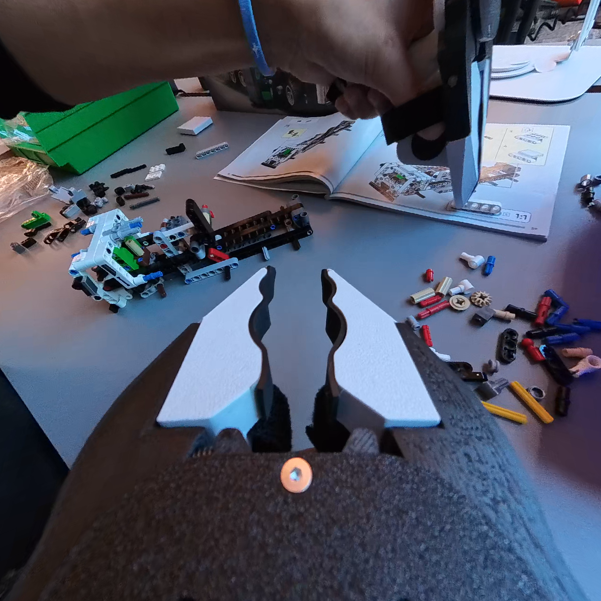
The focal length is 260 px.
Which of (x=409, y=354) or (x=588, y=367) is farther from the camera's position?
(x=588, y=367)

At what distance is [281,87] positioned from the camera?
408 mm

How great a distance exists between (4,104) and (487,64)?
374 mm

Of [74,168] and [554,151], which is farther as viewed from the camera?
[74,168]

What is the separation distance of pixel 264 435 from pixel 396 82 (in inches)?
10.11

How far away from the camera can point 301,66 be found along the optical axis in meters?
0.20

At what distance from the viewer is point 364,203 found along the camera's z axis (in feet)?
0.87

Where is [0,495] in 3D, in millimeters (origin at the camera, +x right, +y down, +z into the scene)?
(-199, 129, 172)

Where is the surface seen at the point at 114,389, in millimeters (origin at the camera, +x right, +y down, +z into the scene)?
(-148, 71, 206)

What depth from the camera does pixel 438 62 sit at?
0.16 metres

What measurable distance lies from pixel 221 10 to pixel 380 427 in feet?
0.87

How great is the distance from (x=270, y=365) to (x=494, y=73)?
49.8cm

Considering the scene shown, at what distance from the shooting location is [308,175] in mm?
275

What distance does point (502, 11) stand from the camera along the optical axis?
0.87 m

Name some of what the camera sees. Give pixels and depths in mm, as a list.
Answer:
- green box [104, 124]: 474 mm
- white beam [480, 207]: 232 mm
- booklet [359, 187]: 280 mm
- plastic bag [17, 184]: 439 mm

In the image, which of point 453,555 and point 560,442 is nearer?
point 453,555

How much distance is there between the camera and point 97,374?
21.7cm

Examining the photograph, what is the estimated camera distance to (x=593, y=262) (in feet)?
0.60
